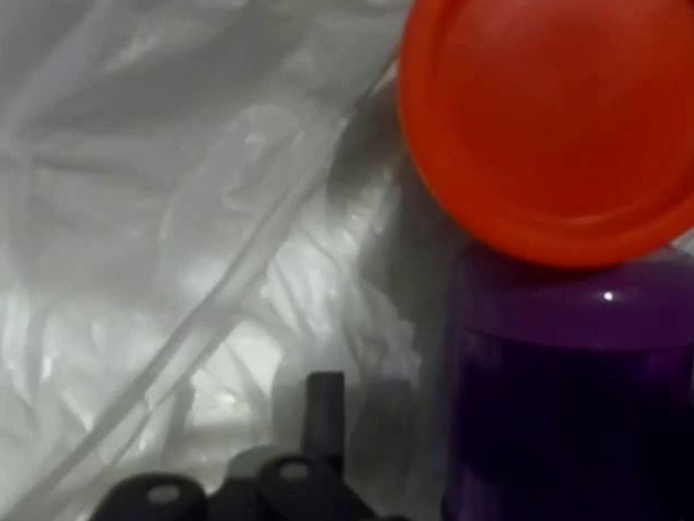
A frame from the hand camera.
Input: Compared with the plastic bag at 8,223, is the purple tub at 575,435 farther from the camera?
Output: no
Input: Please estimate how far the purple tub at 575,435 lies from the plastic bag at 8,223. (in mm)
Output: 107mm
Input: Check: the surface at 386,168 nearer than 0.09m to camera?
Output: no
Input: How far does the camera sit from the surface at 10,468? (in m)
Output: 0.152m
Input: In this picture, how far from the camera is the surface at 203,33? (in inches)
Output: 5.7in
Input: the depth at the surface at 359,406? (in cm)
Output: 16.2cm
